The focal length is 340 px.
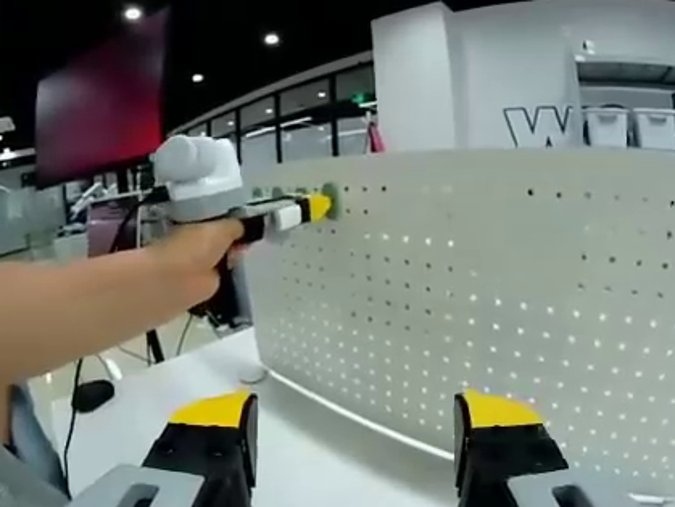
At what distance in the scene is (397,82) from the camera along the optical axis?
258.3 cm

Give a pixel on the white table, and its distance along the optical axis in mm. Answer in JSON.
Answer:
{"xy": [350, 483], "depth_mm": 345}

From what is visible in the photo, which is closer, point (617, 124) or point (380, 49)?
point (617, 124)

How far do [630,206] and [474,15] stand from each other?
3.00m

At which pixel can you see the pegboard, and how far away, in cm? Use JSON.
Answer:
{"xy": [525, 292], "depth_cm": 27.2}

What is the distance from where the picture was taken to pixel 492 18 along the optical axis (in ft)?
7.01

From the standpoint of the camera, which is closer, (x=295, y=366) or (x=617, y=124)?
(x=295, y=366)

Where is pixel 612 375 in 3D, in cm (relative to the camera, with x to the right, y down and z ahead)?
(25.0, 11.7, 22.1)

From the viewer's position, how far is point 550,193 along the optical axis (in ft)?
0.79

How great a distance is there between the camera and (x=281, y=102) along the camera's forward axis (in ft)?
14.97

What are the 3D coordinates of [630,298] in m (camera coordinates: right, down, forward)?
(0.243, 0.042, 0.204)

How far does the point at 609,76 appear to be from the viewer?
1489 millimetres

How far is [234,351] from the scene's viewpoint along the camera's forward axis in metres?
0.69

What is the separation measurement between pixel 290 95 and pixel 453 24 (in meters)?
2.71

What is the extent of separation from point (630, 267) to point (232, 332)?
2.60 m

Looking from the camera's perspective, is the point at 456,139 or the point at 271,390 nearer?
the point at 271,390

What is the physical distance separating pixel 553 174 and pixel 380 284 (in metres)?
0.22

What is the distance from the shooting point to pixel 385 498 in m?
0.32

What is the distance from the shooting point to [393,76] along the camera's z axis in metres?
2.58
